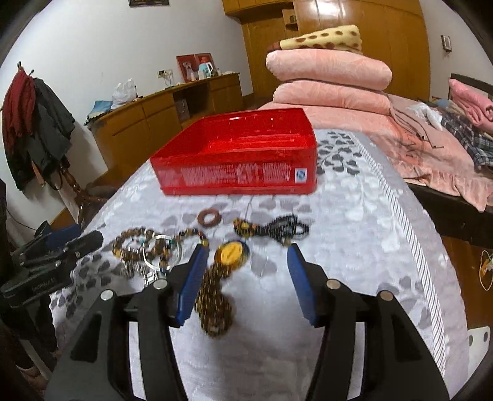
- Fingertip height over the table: 5 cm
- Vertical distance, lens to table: 16 cm
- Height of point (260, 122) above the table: 4 cm
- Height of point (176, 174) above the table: 4 cm
